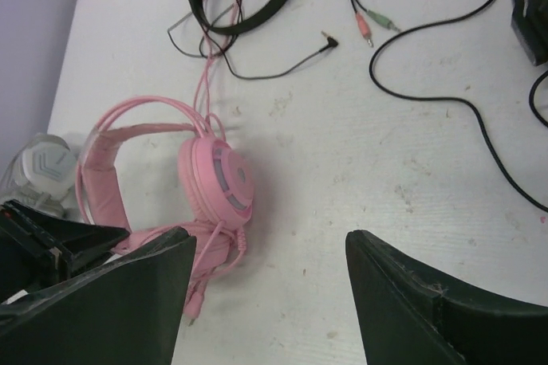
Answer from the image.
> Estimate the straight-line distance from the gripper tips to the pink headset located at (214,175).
195 mm
